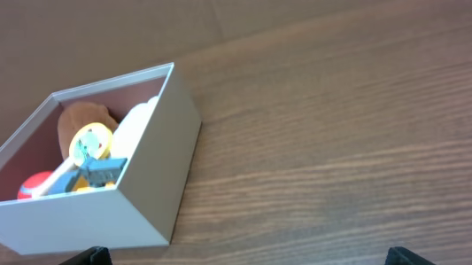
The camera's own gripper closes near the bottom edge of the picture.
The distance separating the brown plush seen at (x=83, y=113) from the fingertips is 33.4 cm.
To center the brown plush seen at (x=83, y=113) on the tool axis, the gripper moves 19.8 cm to the left and 2.5 cm down.
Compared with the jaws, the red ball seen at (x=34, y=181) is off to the left.
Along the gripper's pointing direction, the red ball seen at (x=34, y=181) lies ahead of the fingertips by 20.1 cm.
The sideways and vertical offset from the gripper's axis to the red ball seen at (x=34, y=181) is 23.1 cm to the left and 8.2 cm down.
